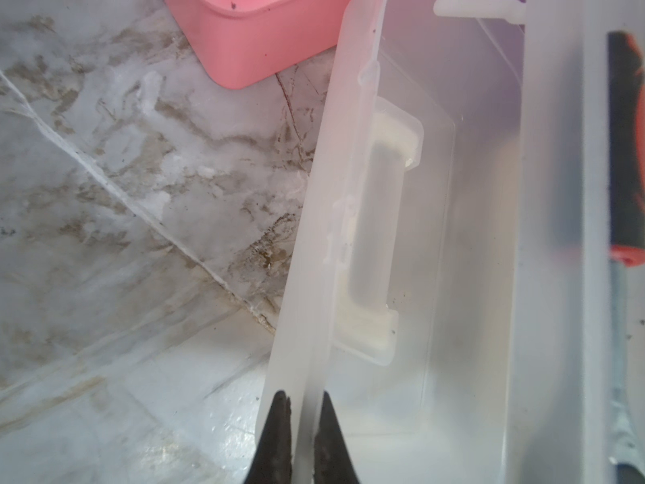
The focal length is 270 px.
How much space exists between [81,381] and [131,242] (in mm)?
78

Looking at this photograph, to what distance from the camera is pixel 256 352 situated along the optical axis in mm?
176

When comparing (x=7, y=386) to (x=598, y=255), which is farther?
(x=7, y=386)

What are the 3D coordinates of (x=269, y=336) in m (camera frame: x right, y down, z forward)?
(-0.037, 0.061, 0.180)

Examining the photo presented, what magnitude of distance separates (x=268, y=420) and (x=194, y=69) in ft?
0.689

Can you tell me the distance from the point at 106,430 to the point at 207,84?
0.700 ft

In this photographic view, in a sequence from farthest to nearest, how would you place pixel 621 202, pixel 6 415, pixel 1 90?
pixel 1 90, pixel 6 415, pixel 621 202

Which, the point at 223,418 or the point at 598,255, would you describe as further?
the point at 223,418

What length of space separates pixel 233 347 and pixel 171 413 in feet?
0.162

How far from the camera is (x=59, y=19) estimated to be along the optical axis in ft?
0.540

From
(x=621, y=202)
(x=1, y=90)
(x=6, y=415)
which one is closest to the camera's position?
(x=621, y=202)

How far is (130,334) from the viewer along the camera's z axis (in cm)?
15.4

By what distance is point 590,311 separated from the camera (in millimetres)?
81

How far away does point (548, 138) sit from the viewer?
0.098m

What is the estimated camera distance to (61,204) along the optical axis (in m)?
0.151

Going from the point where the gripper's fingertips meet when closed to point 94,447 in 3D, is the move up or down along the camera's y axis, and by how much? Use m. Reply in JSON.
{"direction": "down", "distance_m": 0.054}

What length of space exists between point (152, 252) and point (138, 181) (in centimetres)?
4.4

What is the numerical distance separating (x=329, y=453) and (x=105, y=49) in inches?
9.57

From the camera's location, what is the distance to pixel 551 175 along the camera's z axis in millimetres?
95

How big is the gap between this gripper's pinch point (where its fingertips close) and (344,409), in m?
0.104

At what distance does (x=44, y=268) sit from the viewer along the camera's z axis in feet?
0.473

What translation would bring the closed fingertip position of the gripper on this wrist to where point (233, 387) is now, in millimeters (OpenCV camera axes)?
(-51, 34, 76)

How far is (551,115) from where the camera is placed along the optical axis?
99mm

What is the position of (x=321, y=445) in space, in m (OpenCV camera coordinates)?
(0.000, 0.049, 0.068)

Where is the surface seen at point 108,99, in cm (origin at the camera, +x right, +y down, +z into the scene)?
(-13.7, -8.6, 16.8)

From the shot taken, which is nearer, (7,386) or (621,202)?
(621,202)

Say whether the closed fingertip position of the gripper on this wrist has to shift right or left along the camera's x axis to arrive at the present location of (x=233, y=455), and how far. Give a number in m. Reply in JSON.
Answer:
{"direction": "left", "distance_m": 0.050}
